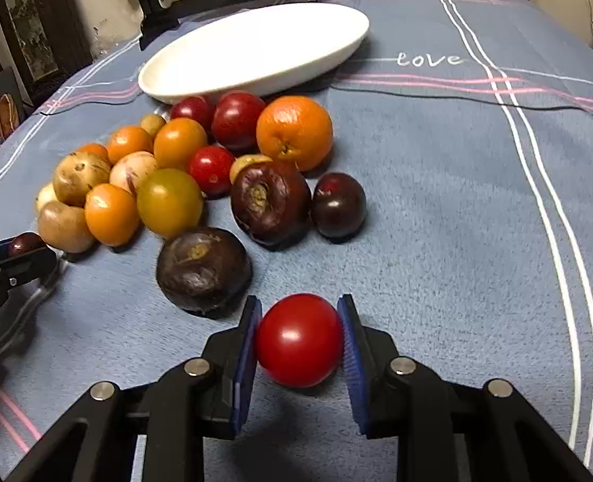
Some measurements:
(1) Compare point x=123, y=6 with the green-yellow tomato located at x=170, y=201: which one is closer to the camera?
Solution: It's the green-yellow tomato located at x=170, y=201.
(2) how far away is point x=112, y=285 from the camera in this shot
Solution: I'd say 16.8 centimetres.
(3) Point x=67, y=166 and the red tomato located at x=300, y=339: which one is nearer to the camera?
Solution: The red tomato located at x=300, y=339, I think.
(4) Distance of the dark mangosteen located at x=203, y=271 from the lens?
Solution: 13.7 centimetres, roughly.
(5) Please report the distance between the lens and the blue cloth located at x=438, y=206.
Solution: The camera is 16.0 centimetres from the blue cloth located at x=438, y=206.
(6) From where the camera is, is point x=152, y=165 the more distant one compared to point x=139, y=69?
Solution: No
